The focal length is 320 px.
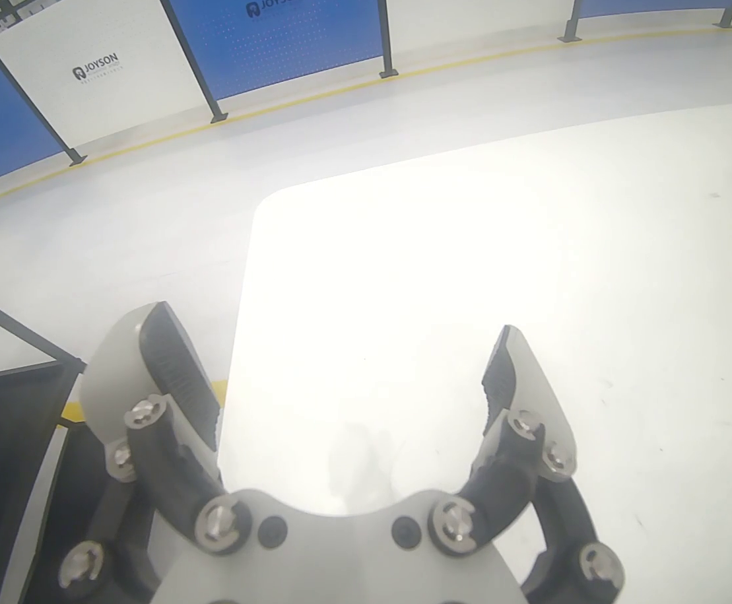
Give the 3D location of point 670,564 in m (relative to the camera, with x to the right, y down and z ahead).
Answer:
(0.169, 0.145, 0.158)

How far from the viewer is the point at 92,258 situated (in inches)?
68.37

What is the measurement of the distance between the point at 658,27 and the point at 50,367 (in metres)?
4.351

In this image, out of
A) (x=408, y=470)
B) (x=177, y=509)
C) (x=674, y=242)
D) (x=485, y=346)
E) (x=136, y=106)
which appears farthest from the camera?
(x=136, y=106)

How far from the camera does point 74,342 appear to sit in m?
1.340

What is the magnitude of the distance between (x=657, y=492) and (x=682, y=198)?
31.6 centimetres

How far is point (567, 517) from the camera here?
0.231 ft

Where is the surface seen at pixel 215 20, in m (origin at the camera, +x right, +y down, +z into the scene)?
(-1.091, -2.055, 2.172)

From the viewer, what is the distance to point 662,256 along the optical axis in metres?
0.293

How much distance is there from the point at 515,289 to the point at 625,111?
2.256 m

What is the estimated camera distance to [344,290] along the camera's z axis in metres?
0.330

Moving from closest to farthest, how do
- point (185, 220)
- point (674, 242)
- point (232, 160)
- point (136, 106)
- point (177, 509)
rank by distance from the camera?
point (177, 509) < point (674, 242) < point (185, 220) < point (232, 160) < point (136, 106)

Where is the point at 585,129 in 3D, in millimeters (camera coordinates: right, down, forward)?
(297, -233, 433)

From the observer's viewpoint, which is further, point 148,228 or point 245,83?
point 245,83

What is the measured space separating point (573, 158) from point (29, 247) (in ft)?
10.061

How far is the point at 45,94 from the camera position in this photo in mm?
2293

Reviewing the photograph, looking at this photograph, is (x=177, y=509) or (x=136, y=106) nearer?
(x=177, y=509)

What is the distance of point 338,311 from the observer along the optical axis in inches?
12.32

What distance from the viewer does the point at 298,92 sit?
8.706 ft

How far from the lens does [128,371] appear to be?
0.266ft

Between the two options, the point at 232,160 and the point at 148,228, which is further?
the point at 232,160

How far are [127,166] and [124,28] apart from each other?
3.246ft

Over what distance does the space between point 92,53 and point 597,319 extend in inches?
139.39
